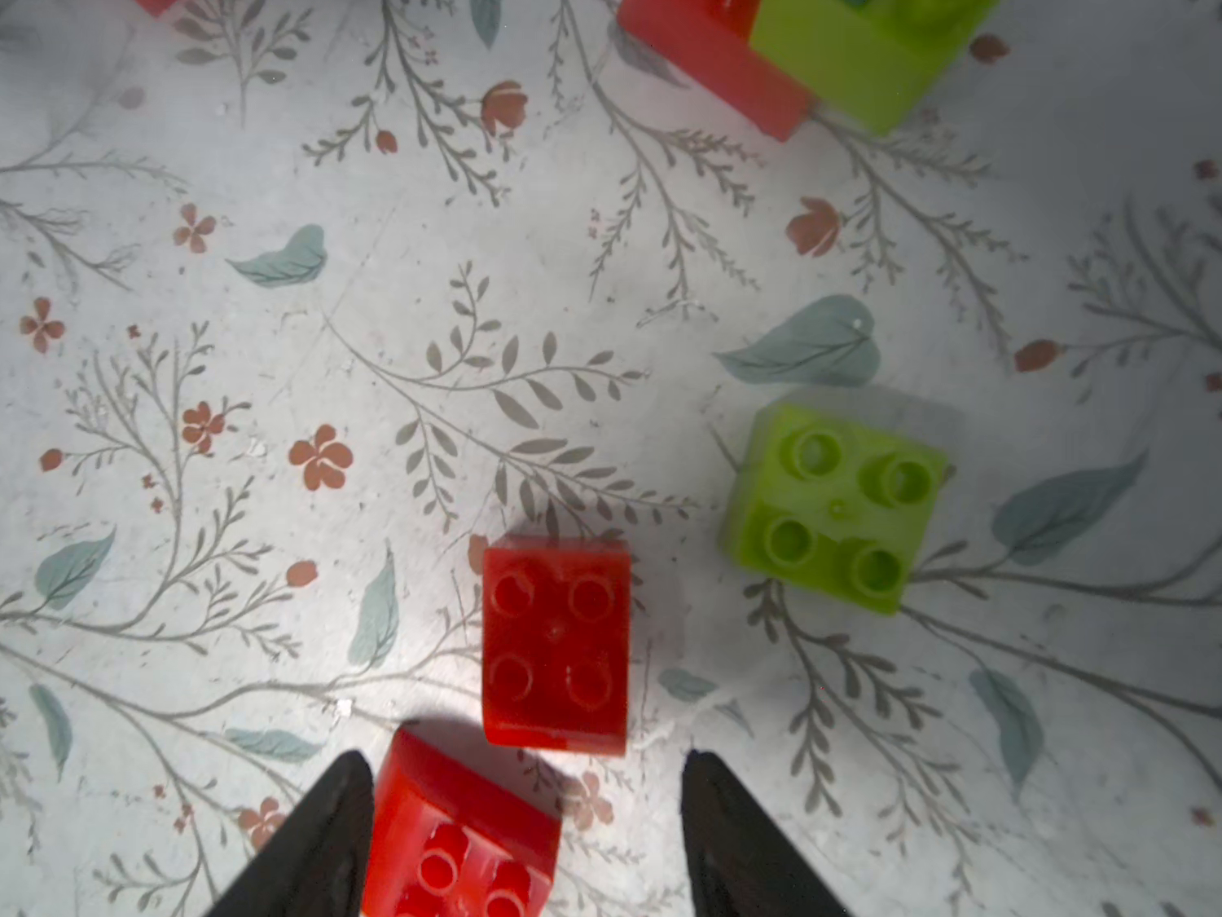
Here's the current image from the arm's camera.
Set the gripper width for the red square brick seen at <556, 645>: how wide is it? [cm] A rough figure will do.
That'd be about 3 centimetres.

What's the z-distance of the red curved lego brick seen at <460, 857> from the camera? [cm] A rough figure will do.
Depth: 12 centimetres.

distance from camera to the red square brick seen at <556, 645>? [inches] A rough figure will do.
I'd say 5 inches.

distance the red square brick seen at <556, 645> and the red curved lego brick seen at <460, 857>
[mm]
49 millimetres

